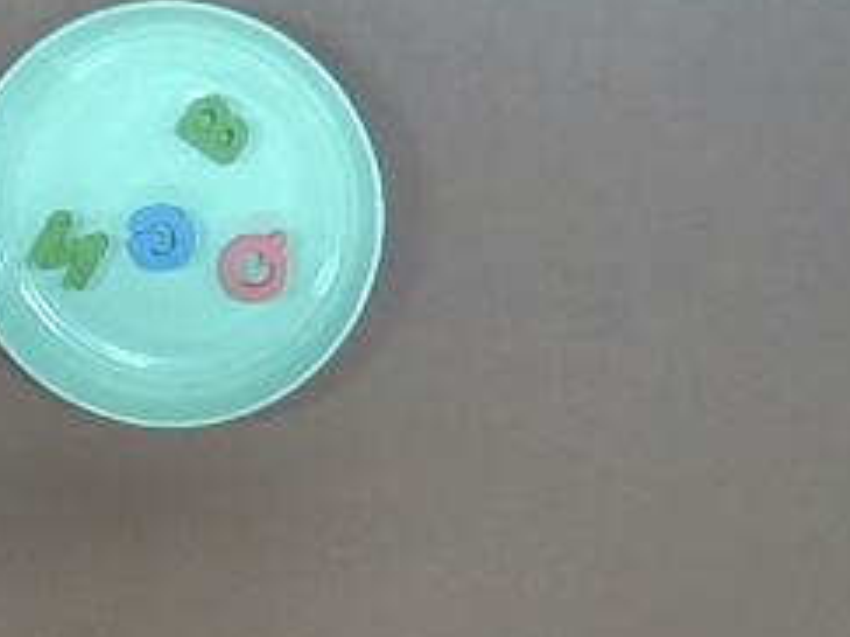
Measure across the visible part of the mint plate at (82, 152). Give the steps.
Physical size ≈ 19.8 cm
Opposite edges: (171, 1), (171, 428)
Size in pixels = 428 - 1 = 427 px
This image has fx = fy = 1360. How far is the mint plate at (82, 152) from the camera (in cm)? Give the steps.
Depth = focal length * physical size / size in pixels = 1360 * 19.8 / 427 = 63.1 cm
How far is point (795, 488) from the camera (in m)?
0.663
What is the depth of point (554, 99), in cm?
63.4
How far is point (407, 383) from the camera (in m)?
0.660
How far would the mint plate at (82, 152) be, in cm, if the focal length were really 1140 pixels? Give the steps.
Depth = focal length * physical size / size in pixels = 1140 * 19.8 / 427 = 52.9 cm
